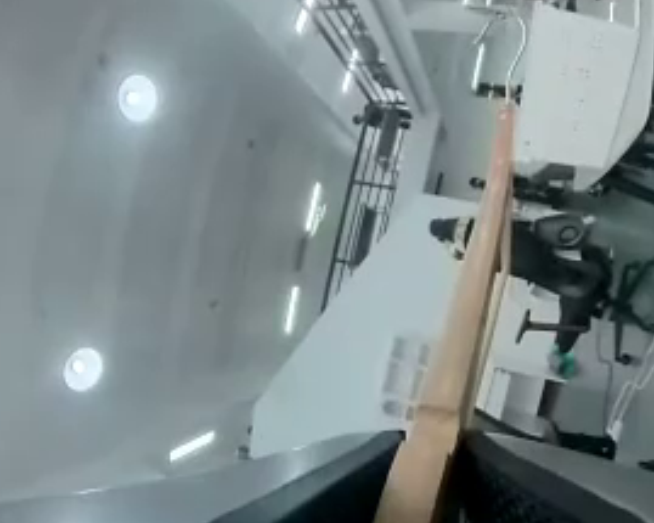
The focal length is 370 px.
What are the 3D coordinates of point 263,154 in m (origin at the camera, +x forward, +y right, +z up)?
(6.999, -1.239, 2.005)

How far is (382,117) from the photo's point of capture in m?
6.190

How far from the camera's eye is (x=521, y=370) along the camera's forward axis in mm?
3222

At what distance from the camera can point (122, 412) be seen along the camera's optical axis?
535.5cm

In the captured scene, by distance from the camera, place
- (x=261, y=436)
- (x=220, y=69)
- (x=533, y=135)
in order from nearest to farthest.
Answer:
(x=533, y=135), (x=261, y=436), (x=220, y=69)

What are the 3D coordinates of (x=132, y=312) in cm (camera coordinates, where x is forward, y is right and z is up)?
(537.5, -287.0, -73.4)

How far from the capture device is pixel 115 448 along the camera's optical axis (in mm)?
5232

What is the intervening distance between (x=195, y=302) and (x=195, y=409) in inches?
79.46

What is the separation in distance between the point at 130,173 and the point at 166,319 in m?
2.299

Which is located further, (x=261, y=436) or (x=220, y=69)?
(x=220, y=69)

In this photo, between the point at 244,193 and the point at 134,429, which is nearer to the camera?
the point at 134,429

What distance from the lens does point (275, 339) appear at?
8.447 metres

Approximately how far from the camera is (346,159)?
367.09 inches

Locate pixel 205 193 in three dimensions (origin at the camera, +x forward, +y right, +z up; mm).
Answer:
(6093, -2005, 1090)

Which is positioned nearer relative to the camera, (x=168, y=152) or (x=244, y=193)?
(x=168, y=152)

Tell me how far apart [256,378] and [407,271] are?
5.200m

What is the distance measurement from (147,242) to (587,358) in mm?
5682

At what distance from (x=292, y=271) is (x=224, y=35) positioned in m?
4.984

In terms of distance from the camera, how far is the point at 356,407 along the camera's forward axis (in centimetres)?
420.5

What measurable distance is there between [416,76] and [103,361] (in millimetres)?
5885

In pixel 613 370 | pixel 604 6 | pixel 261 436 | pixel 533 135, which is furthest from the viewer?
pixel 261 436

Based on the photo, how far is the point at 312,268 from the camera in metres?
9.132

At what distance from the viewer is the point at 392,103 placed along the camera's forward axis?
619.0 cm
